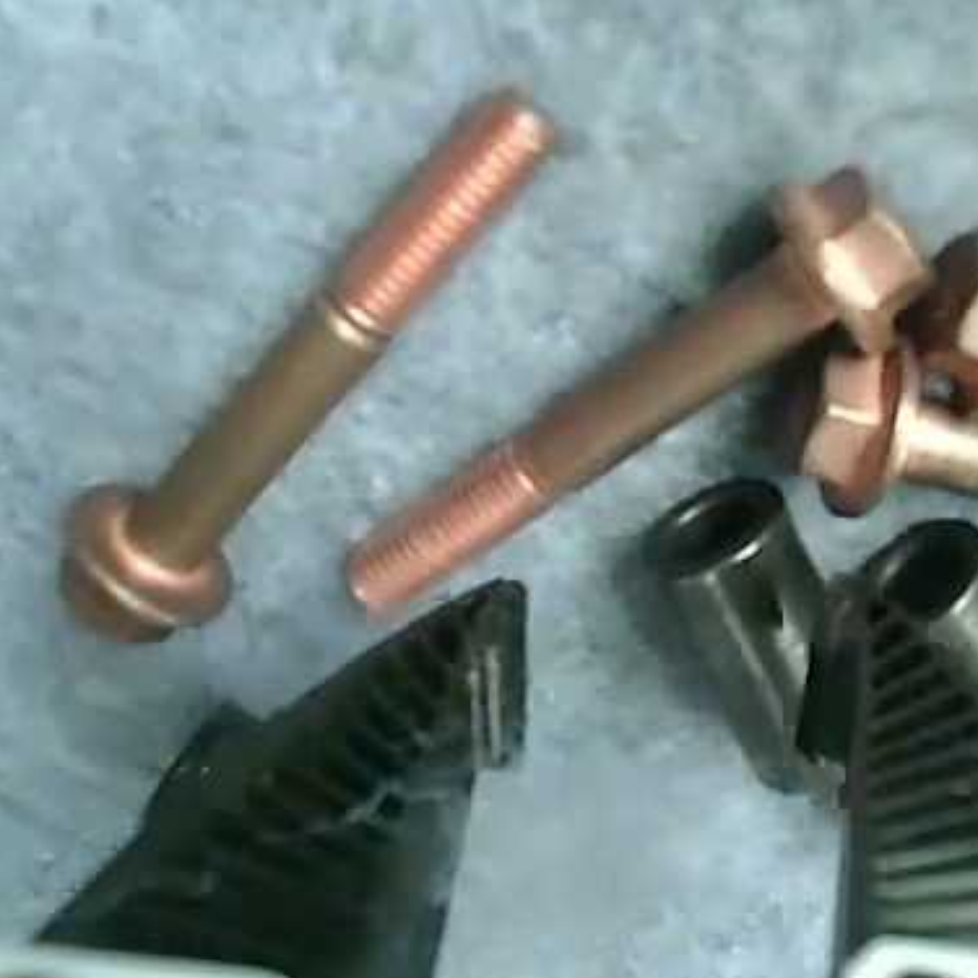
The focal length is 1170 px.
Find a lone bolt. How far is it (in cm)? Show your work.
Position in the image: (303, 370)
Opposite edges: (84, 620), (548, 153)
Span in the image = sqrt((548 - 84)^2 + (620 - 153)^2) = 658 px
True span: about 7.3 cm
Distance = focal length * true span / span in the image = 1170 * 7.3 / 658 = 13.0 cm
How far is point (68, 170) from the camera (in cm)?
12.4
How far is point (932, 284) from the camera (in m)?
0.122
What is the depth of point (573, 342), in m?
0.133
